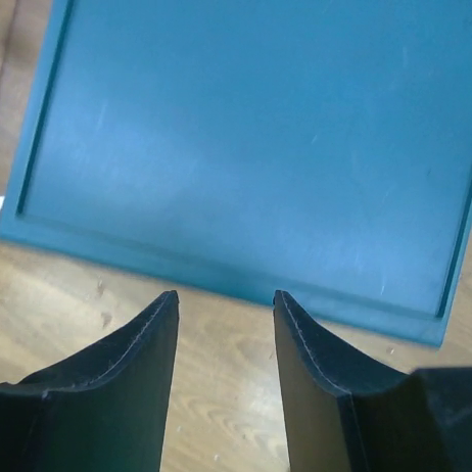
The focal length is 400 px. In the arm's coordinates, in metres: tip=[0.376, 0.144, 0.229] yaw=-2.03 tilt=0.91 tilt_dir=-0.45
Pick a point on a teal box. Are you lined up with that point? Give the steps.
Teal box: pixel (260, 143)
Spot straight below the gripper: (231, 290)
Gap right in the image ≈ 0.016 m
Gap up in the image ≈ 0.074 m
Image right, in the arm's axes = (cos(yaw), sin(yaw)) = (cos(-2.03), sin(-2.03)) = (-0.443, -0.896)
Image up, in the arm's axes = (-sin(yaw), cos(yaw)) = (0.896, -0.443)
Move = gap right · image right + gap up · image up = 0.016 · (-0.443, -0.896) + 0.074 · (0.896, -0.443) = (0.059, -0.047) m
Goal = tip + move = (0.376, 0.144) + (0.059, -0.047) = (0.435, 0.097) m
Distance to move = √(0.059² + (-0.047)²) = 0.075 m
Lined up (within 0.02 m)? 0.075 ≥ 0.02, so no
